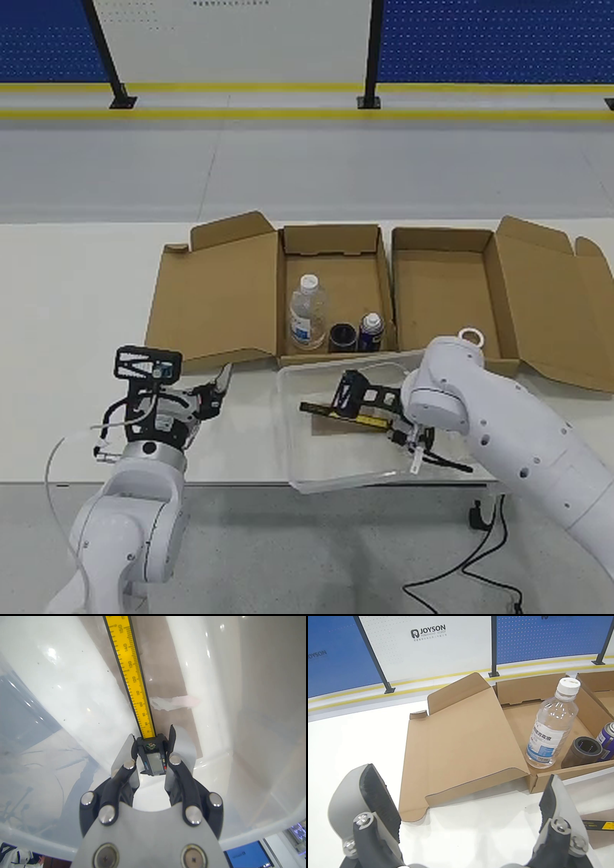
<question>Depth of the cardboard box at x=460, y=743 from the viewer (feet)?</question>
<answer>1.3</answer>
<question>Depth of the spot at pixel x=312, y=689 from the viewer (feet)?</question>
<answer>8.1</answer>
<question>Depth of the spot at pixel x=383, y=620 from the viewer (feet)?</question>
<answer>6.5</answer>
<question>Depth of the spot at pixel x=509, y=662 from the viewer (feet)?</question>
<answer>7.8</answer>
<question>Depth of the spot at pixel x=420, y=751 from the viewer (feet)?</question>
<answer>1.5</answer>
